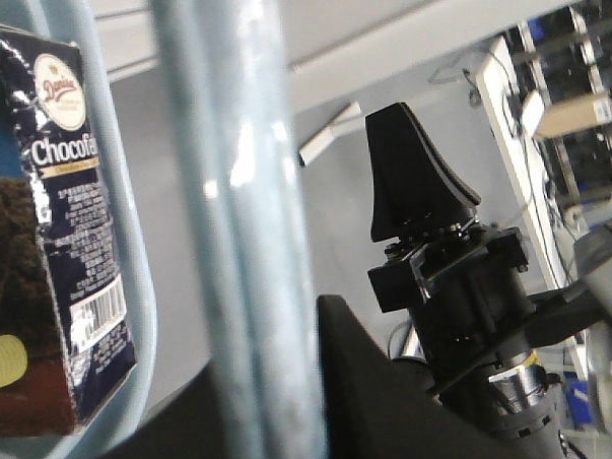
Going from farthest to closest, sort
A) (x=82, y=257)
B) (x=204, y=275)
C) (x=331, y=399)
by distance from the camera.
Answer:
(x=82, y=257) → (x=331, y=399) → (x=204, y=275)

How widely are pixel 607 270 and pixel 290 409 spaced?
217mm

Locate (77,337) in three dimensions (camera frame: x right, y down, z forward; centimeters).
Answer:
(-6.9, 3.3, 15.3)

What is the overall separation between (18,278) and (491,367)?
0.220 meters

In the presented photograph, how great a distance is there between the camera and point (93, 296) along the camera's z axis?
15.9 centimetres

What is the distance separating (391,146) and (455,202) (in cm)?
4.6

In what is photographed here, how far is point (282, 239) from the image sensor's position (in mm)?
59

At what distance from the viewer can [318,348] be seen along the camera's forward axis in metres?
0.093

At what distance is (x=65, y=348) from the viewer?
0.491 ft

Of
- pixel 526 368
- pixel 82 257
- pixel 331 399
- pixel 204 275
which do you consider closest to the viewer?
pixel 204 275

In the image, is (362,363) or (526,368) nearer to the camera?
(362,363)

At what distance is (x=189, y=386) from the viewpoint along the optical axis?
82 millimetres

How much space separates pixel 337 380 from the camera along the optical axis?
0.283 ft

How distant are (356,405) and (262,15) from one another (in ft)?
0.184

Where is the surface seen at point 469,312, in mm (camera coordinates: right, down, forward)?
(83, 42, 261)

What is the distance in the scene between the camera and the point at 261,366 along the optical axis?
9.8 centimetres

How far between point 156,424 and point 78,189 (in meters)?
0.100

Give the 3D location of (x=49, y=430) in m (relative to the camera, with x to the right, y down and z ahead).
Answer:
(-0.078, 0.061, 0.155)

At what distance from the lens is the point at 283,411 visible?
2.86 inches

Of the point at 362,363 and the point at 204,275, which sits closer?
the point at 204,275

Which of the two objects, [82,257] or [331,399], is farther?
[82,257]

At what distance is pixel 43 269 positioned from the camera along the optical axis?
14.4cm
